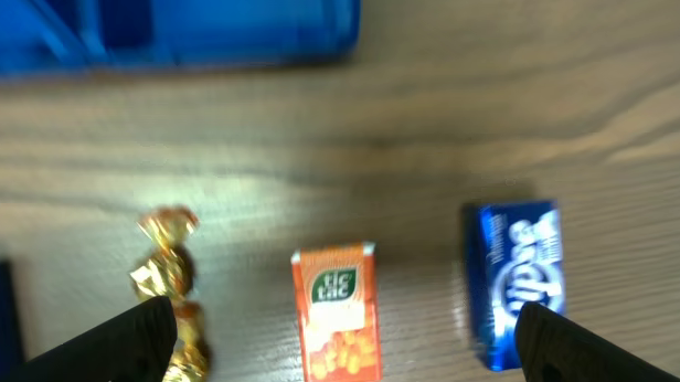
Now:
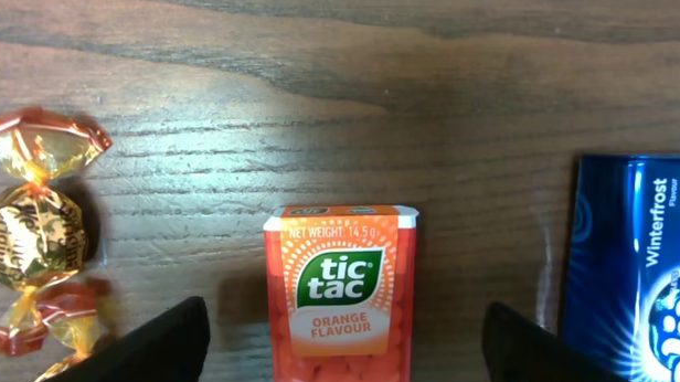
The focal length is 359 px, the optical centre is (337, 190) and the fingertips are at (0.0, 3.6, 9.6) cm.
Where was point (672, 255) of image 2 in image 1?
[506, 256]
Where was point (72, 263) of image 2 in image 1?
[182, 292]
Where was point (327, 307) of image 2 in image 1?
[329, 303]
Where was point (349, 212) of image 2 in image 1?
[336, 248]
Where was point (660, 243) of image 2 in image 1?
[499, 250]
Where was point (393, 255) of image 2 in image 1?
[363, 270]
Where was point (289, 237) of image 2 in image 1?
[305, 265]
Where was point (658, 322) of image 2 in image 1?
[505, 293]
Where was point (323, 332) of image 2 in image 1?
[328, 319]
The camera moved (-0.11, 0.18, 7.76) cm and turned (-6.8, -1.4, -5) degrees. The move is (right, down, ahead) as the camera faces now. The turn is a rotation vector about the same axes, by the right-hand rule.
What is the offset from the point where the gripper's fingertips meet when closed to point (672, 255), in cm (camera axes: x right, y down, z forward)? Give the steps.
Same point in image 1: (506, 256)
Lens distortion: small
Corrected for the turn = (506, 256) rotated by (6.8, 1.4, 5) degrees = (509, 228)
Shift in x = 509 − 672 = -163 px
Pixels from centre = 509 − 337 = 172 px
Depth = (focal length × move right − pixels from centre × move ahead) ÷ shift = (359 × (-0.11) − 172 × 7.76) ÷ (-163) = (-39.49 − 1334.72) ÷ (-163) = -1374.21 ÷ (-163) = 8.4 cm
Right of the camera = (x − centre x) × depth ÷ focal length = (672 − 337) × 8.4 ÷ 359 = 7.8 cm
Down from the camera = (y − centre y) × depth ÷ focal length = (255 − 190) × 8.4 ÷ 359 = 1.5 cm
Offset = (right, down, depth) − fingertips = (7.8, 1.5, 8.4) − (0.0, 3.6, 9.6) = (7.8, -2.1, -1.2) cm
Is that point where the fingertips would close? no
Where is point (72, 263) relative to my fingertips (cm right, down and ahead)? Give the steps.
Same point in image 1: (182, 292)
Lens distortion: small
Corrected for the turn = (182, 292) rotated by (6.8, 1.4, 5) degrees = (190, 234)
Shift in x = 190 − 72 = 118 px
Pixels from centre = 190 − 337 = -147 px
Depth = (focal length × move right − pixels from centre × move ahead) ÷ shift = (359 × (-0.11) − (-147) × 7.76) ÷ 118 = (-39.49 − (-1140.72)) ÷ 118 = 1101.23 ÷ 118 = 9.3 cm
Right of the camera = (x − centre x) × depth ÷ focal length = (72 − 337) × 9.3 ÷ 359 = -6.9 cm
Down from the camera = (y − centre y) × depth ÷ focal length = (263 − 190) × 9.3 ÷ 359 = 1.9 cm
Offset = (right, down, depth) − fingertips = (-6.9, 1.9, 9.3) − (0.0, 3.6, 9.6) = (-6.9, -1.7, -0.3) cm
Is that point where the fingertips would close? no
